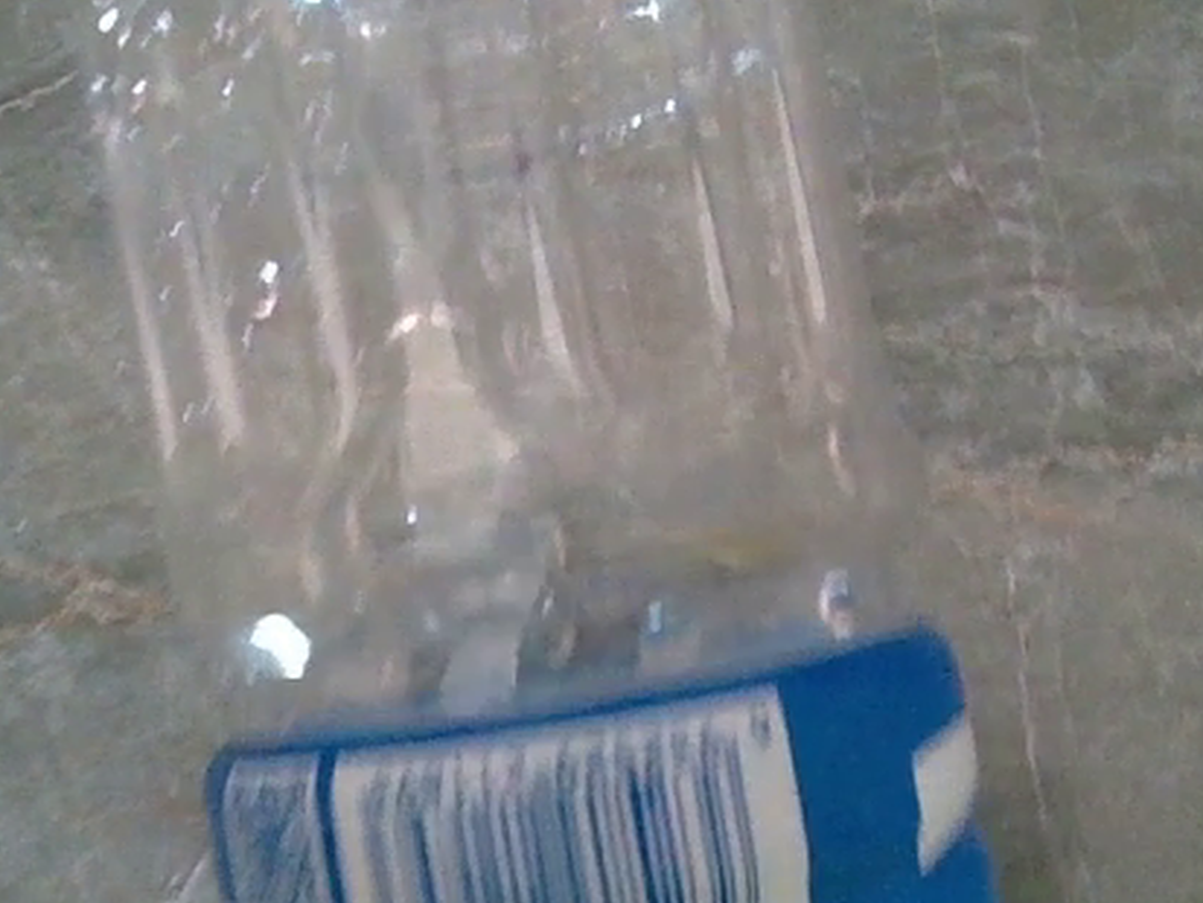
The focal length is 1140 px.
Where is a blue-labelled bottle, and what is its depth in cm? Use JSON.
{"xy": [607, 869], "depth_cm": 7.0}
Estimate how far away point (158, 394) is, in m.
0.139
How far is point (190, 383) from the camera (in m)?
0.139
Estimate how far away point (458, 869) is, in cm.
7.1
